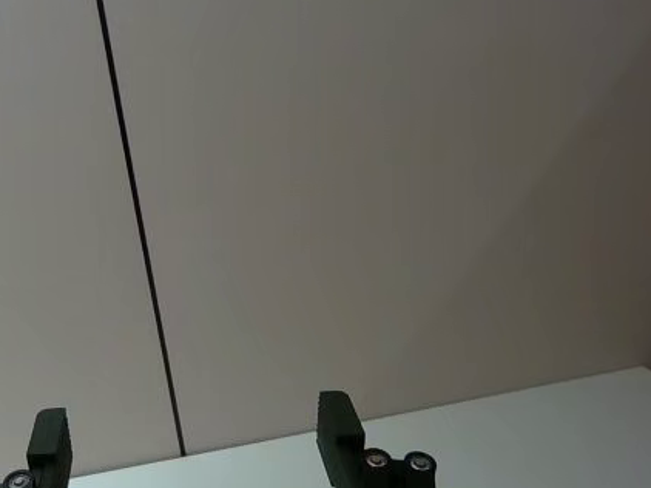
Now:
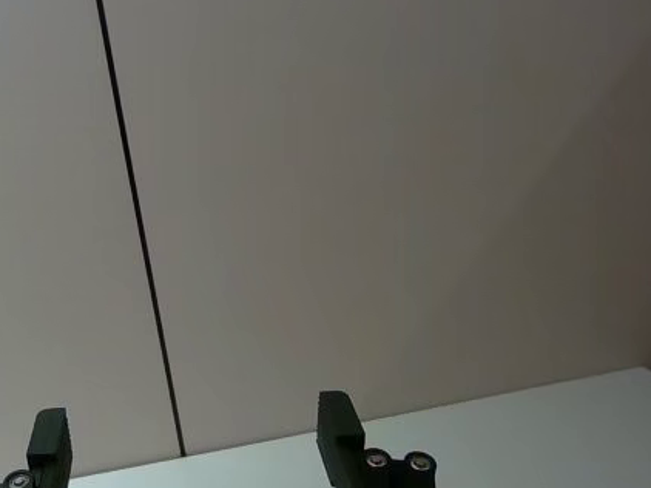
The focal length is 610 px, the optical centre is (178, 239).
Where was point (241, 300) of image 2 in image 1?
[241, 299]
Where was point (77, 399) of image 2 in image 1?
[78, 399]
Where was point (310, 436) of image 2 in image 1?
[310, 435]
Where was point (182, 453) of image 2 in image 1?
[182, 452]
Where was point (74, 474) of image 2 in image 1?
[74, 474]
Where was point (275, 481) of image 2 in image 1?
[275, 480]
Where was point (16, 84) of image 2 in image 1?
[15, 82]
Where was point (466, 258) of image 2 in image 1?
[467, 257]
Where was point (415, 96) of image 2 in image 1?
[416, 94]
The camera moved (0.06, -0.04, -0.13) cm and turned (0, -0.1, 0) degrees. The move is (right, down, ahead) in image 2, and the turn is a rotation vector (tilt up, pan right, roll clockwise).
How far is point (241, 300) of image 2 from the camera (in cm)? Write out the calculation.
Same point in image 1: (241, 299)
Lens distortion: small
Corrected for the turn = (241, 299) rotated by (0, 0.1, 0) degrees = (242, 299)
Parallax in x = 242 - 241 = 1 px, too small to triangulate
Depth by eye ≈ 47.5 cm
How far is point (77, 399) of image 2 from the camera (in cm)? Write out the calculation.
Same point in image 1: (78, 399)
Lens distortion: small
Corrected for the turn = (78, 399) rotated by (0, 0.1, 0) degrees = (79, 399)
Parallax in x = 79 - 77 = 2 px, too small to triangulate
Depth by eye ≈ 49.9 cm
